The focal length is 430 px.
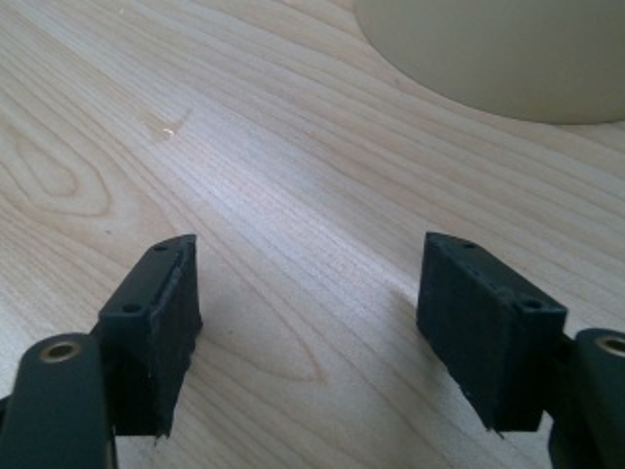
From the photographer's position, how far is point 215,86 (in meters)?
0.150

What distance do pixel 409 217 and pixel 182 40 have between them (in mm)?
113

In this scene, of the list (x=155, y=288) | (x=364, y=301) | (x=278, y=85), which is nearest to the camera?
(x=155, y=288)

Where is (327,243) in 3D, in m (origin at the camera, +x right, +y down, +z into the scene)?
(0.004, 0.002, 0.121)

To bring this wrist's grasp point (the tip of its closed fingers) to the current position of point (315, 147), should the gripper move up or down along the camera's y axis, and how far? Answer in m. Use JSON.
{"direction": "up", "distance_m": 0.035}

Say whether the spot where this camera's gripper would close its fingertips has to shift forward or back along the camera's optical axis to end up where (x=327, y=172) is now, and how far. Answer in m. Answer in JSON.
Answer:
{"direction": "forward", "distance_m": 0.021}

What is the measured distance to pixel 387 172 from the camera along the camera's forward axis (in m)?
0.136

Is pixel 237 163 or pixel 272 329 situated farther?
pixel 237 163

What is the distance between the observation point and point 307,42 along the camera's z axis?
0.167m

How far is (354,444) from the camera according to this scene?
3.71 inches

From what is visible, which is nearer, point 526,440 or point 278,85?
point 526,440

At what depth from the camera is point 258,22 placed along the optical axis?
0.563ft

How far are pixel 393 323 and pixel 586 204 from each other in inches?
2.89

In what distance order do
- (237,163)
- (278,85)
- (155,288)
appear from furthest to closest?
(278,85) → (237,163) → (155,288)

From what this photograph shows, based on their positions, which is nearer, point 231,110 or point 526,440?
point 526,440

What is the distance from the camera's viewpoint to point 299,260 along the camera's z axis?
11.7 centimetres

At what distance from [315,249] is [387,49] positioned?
8.9 centimetres

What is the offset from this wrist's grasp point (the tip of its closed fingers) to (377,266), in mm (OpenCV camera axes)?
(19, 2, 6)

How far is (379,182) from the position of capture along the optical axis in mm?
133

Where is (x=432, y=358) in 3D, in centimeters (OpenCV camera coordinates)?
(2.9, 3.0, 10.6)

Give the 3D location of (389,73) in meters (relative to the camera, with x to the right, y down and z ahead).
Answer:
(0.028, -0.060, 0.160)

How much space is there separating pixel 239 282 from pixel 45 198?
0.066m

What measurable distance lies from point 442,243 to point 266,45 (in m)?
0.115

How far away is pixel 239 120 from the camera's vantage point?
0.467 feet

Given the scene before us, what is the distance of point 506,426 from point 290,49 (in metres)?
0.144

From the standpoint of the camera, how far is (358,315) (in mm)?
110

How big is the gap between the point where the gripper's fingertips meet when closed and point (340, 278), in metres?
0.011
